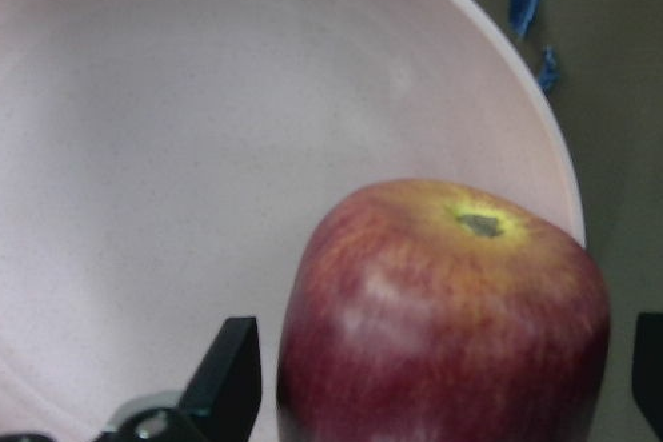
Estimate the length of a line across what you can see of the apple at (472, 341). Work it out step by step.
Physical span: about 6.4 cm
Edges: (282, 341), (607, 341)
Apparent span = 607 - 282 = 325 px
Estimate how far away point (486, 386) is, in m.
0.106
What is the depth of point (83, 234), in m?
0.160
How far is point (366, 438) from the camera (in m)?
0.109
